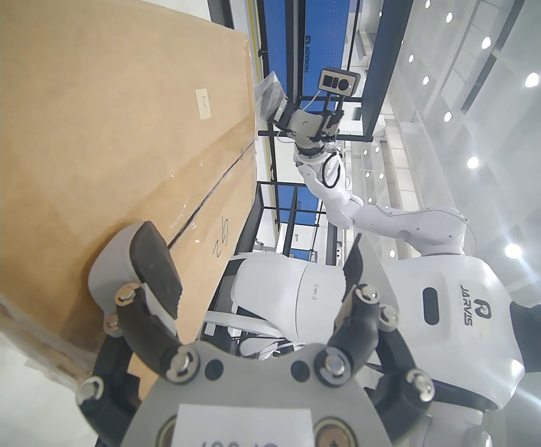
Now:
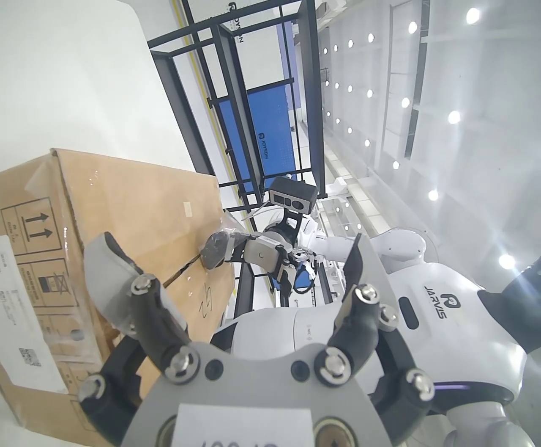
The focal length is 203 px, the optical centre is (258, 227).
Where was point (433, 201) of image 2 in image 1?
[470, 169]
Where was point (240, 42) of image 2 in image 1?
out of view
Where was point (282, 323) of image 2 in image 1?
[289, 274]
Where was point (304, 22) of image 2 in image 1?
out of view
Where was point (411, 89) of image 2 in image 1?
[497, 28]
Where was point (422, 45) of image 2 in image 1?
out of view
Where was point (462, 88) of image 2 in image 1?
out of view
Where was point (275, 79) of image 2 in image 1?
out of view
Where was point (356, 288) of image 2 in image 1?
on the gripper
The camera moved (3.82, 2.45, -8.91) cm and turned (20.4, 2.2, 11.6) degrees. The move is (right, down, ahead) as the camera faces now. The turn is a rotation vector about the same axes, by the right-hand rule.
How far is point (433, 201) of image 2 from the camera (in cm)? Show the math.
Match in image 1: (470, 169)
Lens distortion: too large to triangulate
Depth ≈ 486.5 cm
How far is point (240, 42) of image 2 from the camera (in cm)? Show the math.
Match in image 1: out of view, so can't triangulate
Depth ≈ 220.8 cm
